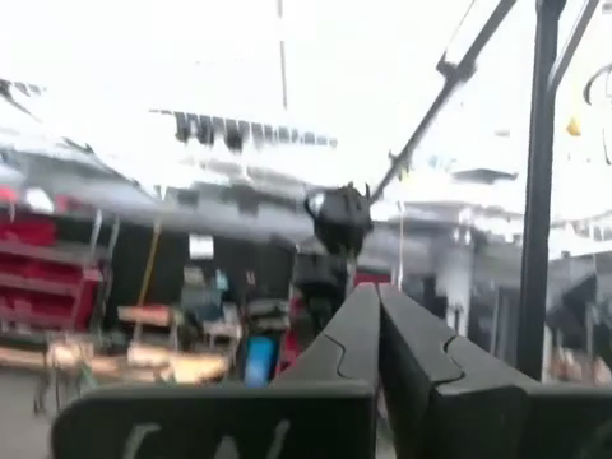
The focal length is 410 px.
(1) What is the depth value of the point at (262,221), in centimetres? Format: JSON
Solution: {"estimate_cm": 527.8}
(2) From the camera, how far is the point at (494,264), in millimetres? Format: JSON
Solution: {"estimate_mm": 4770}
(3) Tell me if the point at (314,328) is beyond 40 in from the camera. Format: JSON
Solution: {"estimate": false}
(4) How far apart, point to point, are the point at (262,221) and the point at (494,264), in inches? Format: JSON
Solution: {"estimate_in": 113.9}
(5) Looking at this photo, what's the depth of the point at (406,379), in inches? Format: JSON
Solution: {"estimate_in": 2.9}
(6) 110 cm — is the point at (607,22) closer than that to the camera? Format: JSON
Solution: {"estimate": false}
